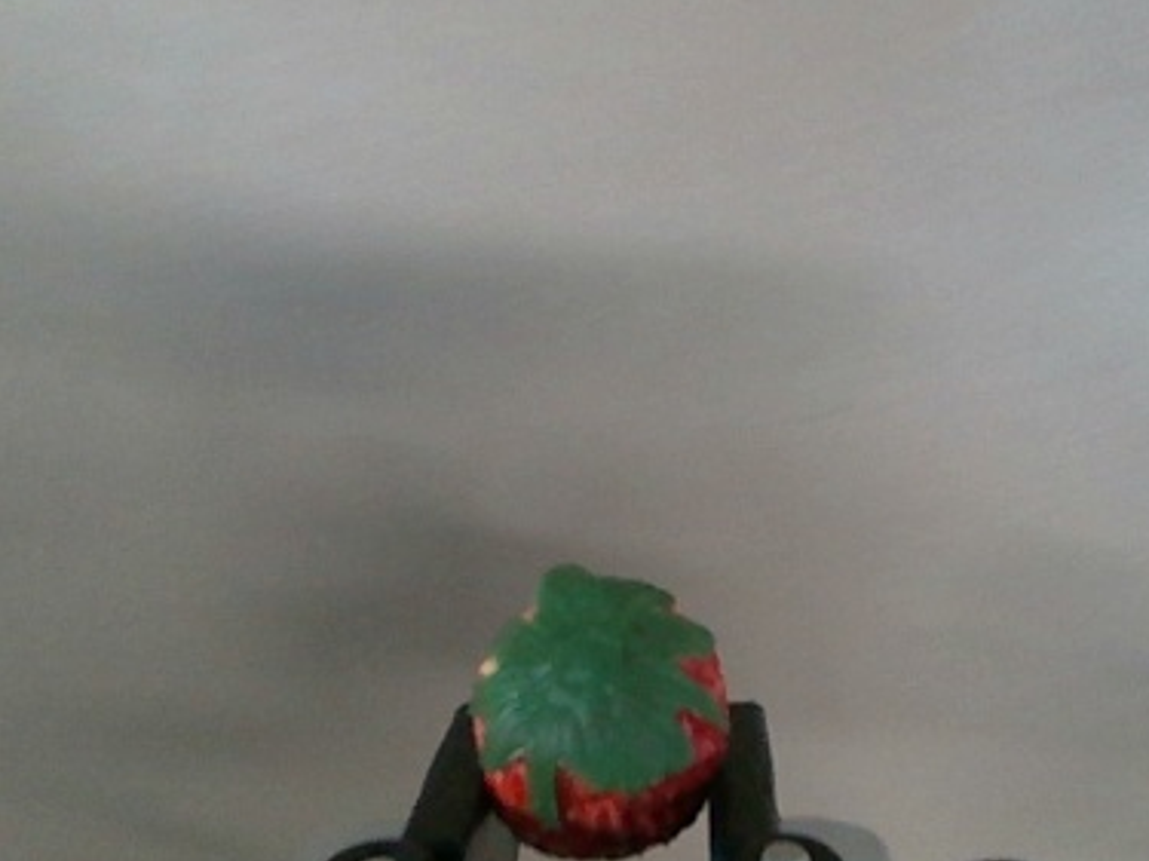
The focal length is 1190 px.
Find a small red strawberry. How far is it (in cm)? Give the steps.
Position in the image: (602, 690)
Opposite edges: (600, 577), (600, 856)
Size in pixels = 856 - 577 = 279 px
Actual size: about 3.1 cm
Depth = focal length * actual size / size in pixels = 1190 * 3.1 / 279 = 13.2 cm
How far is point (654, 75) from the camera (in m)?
0.260
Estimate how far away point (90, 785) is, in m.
0.288
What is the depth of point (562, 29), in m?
0.262
